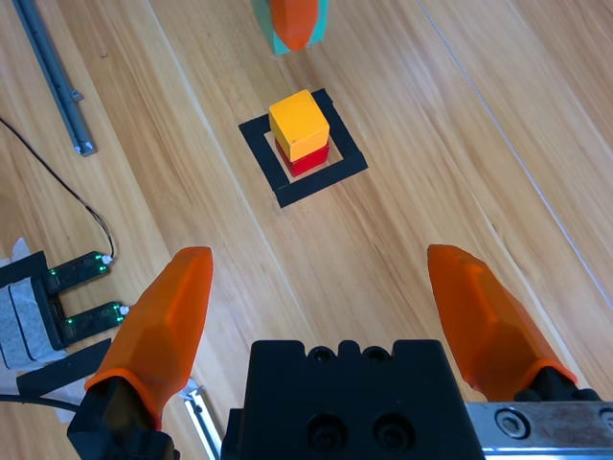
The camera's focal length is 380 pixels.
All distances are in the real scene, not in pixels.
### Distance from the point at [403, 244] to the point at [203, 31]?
32.2 cm

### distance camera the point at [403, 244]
38.3 cm

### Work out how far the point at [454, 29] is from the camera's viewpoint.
43.3 cm

